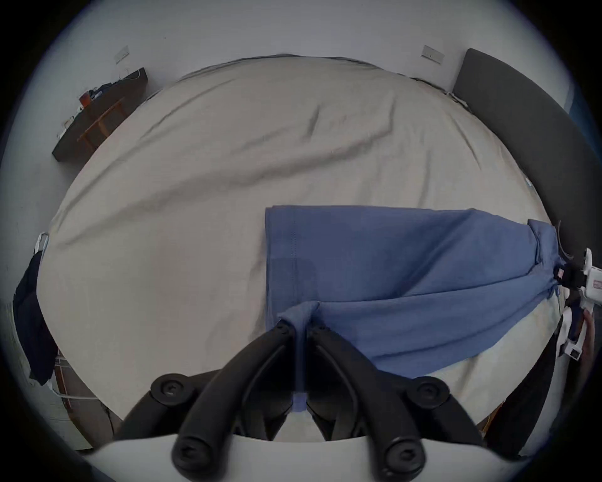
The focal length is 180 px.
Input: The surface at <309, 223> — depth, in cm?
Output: 15.2
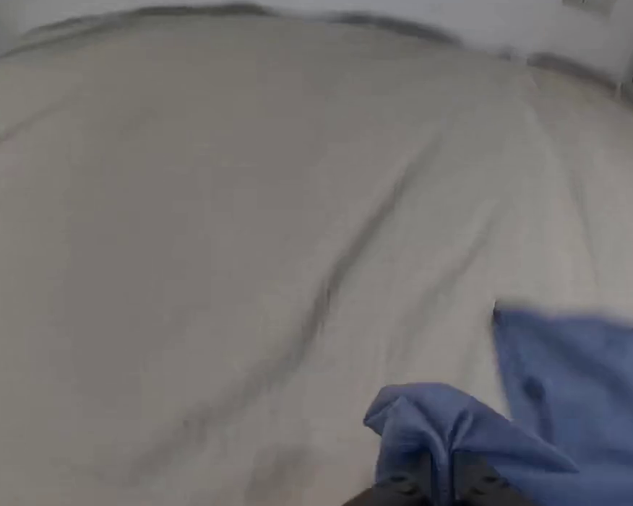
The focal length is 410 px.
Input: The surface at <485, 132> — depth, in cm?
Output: 56.2
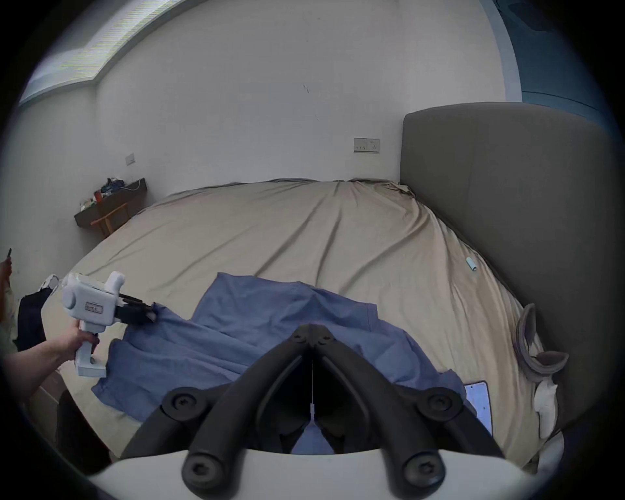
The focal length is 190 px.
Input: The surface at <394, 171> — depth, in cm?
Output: 116.2
